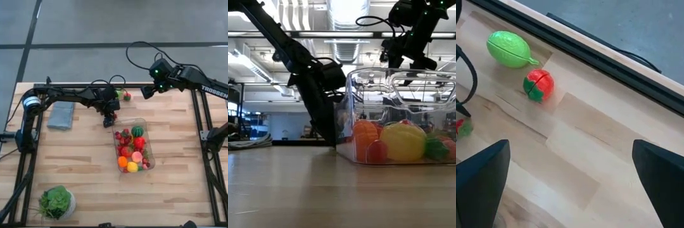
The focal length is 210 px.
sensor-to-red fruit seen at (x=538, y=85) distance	11.1 inches
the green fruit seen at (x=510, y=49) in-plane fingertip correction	3.1 inches left; 1.5 inches up
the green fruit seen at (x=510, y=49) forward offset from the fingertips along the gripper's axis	8.5 inches
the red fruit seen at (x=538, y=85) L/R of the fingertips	Left
